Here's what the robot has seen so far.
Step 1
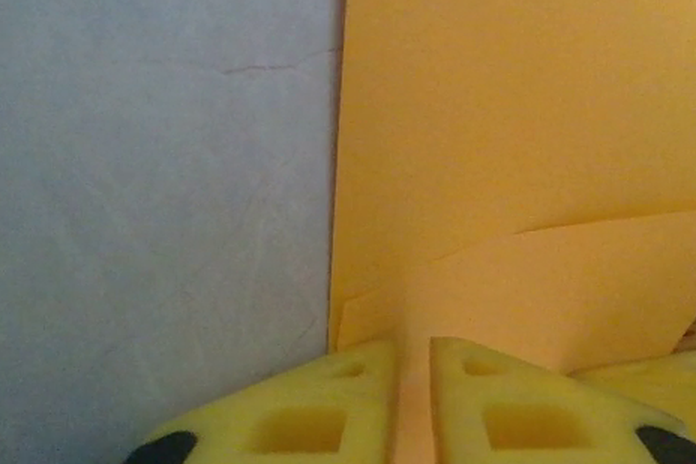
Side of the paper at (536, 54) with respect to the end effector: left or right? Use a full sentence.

Relative to the gripper, the paper at (536, 54) is on the right.

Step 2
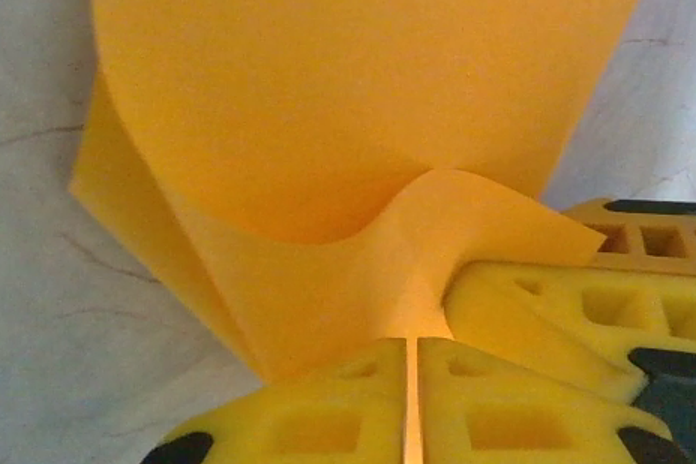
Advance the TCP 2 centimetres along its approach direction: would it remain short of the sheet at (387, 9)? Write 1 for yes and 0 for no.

0

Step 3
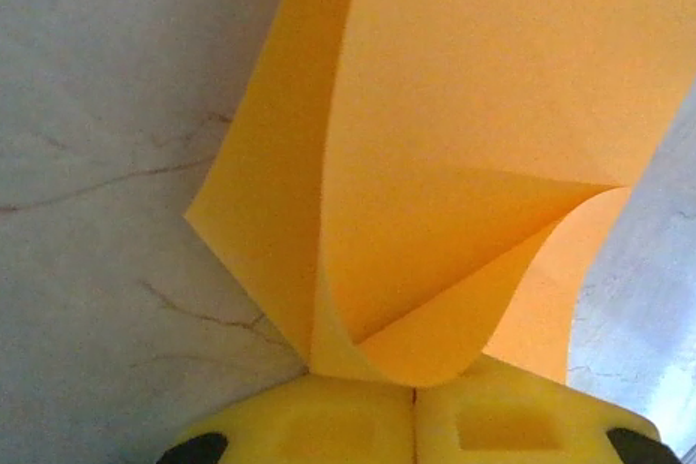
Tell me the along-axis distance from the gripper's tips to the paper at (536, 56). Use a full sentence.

Looking down the gripper's axis, the fingertips are behind the paper at (536, 56) by 0.9 centimetres.

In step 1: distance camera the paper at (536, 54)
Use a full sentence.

The paper at (536, 54) appears at a camera distance of 10.0 centimetres.

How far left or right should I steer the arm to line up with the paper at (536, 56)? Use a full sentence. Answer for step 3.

Taken left-right from the claw, the paper at (536, 56) is located 1.7 centimetres right.

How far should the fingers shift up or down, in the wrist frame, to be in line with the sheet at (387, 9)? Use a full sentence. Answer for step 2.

In end-effector coordinates, the vertical delta from the gripper's pointing axis to the sheet at (387, 9) is 5.4 centimetres up.

